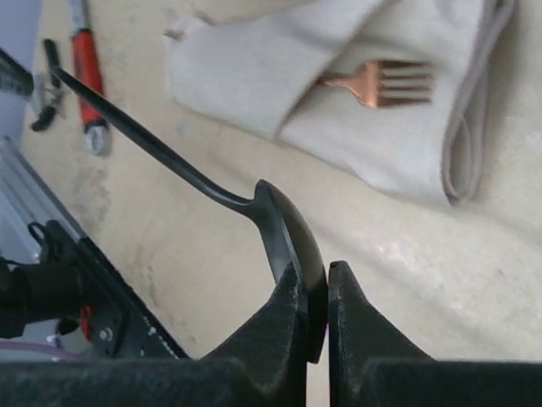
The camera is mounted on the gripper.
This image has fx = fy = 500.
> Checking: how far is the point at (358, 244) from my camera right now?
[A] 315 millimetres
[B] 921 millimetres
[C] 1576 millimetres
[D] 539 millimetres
[A] 315 millimetres
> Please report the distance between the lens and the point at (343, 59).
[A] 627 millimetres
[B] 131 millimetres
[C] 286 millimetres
[C] 286 millimetres
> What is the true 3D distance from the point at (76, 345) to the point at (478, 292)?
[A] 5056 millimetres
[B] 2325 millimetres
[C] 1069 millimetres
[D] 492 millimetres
[D] 492 millimetres
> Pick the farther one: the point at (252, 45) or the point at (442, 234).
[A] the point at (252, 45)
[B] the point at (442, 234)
[A] the point at (252, 45)
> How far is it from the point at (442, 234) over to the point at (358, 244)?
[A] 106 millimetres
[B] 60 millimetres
[B] 60 millimetres
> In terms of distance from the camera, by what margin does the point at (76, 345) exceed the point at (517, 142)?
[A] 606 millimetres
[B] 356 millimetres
[B] 356 millimetres
